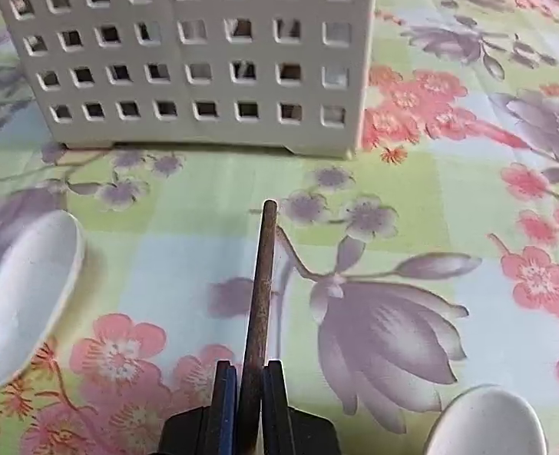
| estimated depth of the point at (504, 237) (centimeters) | 17.1 |
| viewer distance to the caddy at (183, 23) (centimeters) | 15.7 |
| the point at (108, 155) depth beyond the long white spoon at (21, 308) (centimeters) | 5.8 |
